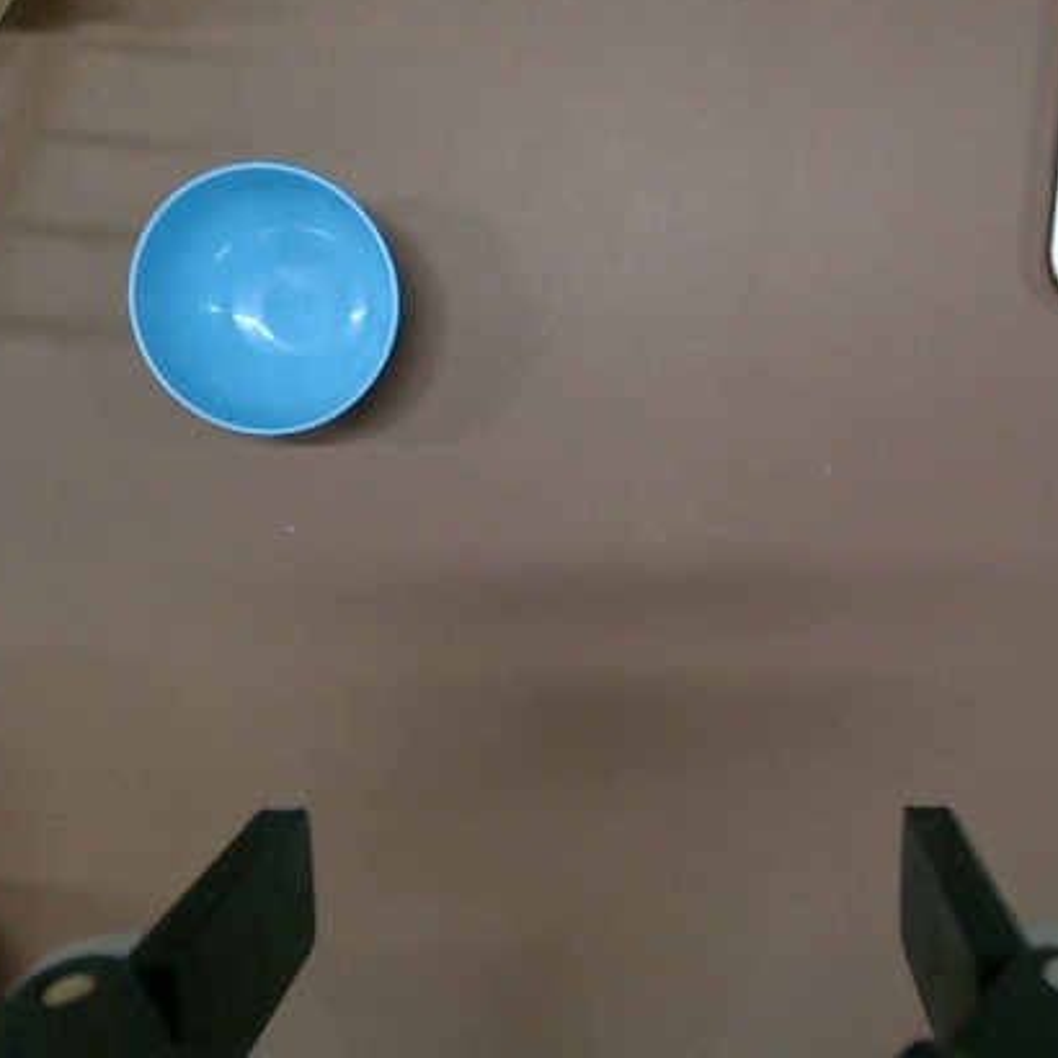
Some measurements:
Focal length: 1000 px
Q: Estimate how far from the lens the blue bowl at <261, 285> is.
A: 21.0 in
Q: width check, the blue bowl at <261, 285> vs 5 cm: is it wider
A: yes
